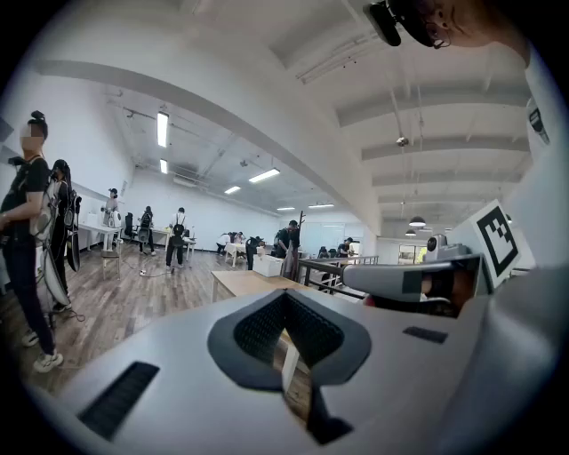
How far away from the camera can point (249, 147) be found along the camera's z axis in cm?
327.5

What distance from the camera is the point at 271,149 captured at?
4.231ft

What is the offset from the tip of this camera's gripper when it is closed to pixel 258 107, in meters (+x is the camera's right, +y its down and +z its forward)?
(-0.238, -1.117, 0.872)

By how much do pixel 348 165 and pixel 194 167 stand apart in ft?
16.42

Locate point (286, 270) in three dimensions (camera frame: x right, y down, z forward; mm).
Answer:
(46, 690, 1936)

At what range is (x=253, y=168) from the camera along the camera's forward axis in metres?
4.30

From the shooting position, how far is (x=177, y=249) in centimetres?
290.8

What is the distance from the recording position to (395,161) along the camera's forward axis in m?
2.83

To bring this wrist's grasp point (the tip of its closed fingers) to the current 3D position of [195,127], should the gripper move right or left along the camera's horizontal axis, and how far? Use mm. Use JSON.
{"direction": "left", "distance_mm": 2034}

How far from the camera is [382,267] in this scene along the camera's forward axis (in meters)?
0.09

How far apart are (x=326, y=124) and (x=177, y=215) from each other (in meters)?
3.77

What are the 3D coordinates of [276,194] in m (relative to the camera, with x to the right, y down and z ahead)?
(-0.325, -1.479, 6.408)

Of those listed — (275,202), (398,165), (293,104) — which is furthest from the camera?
(275,202)

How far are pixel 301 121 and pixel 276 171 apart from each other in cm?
174.1

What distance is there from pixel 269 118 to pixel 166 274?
3521 mm

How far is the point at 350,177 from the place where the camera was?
254.9cm

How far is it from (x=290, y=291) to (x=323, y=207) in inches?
243.62

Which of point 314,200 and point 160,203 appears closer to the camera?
point 160,203

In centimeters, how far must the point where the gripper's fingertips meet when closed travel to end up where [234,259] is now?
467.9

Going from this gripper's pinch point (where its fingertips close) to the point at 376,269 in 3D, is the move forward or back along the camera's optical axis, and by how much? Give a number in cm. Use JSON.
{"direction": "back", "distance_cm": 2.0}

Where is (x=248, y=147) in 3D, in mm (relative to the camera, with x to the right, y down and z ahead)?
(-951, -2104, 3278)

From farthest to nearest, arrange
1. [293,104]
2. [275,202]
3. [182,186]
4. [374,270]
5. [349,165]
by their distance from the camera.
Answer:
[275,202] → [182,186] → [349,165] → [293,104] → [374,270]

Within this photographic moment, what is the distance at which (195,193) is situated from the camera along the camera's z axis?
509.5cm

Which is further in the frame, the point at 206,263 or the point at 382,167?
the point at 206,263

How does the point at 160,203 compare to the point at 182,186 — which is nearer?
the point at 160,203

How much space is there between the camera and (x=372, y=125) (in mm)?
2078
